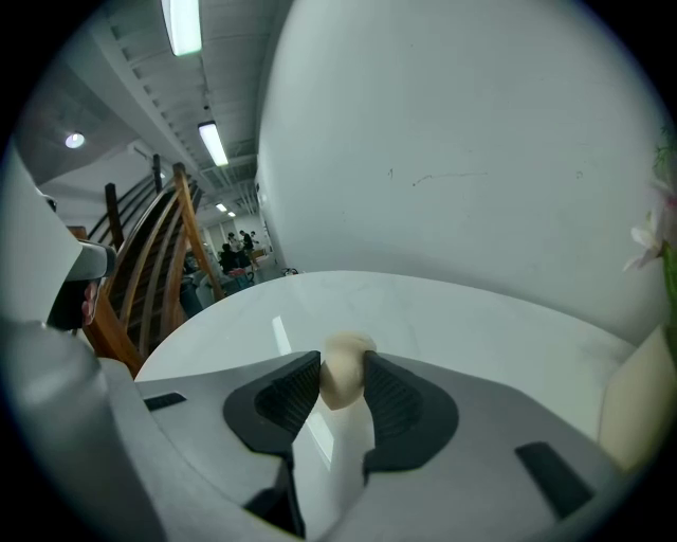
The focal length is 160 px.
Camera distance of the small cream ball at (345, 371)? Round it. roughly 11cm
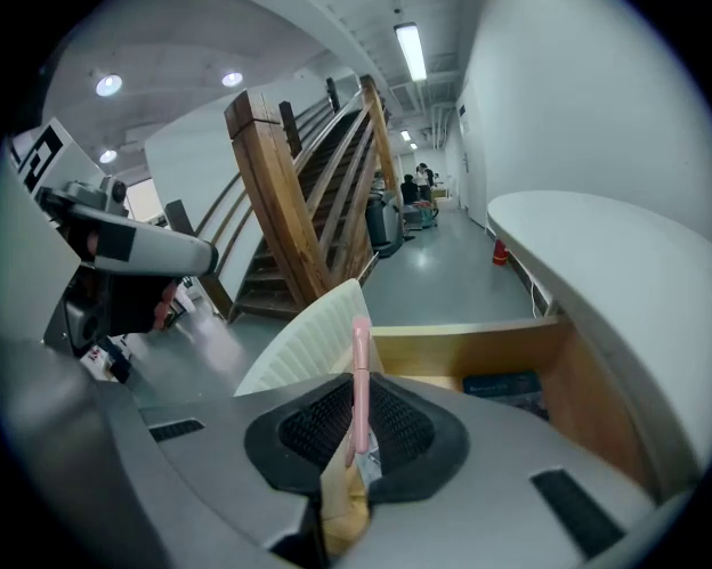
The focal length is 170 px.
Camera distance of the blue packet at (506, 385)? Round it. roughly 17cm
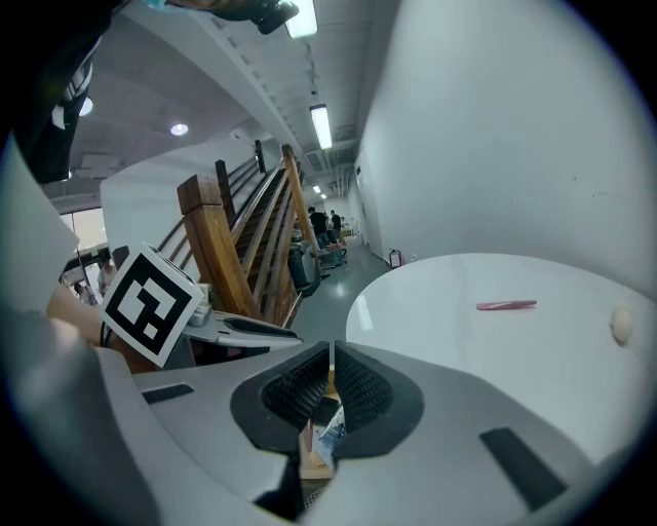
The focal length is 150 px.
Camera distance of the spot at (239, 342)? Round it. roughly 12cm
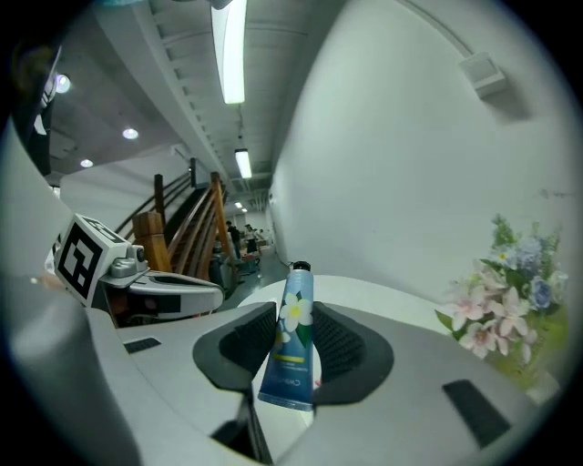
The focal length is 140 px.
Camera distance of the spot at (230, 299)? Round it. roughly 213cm
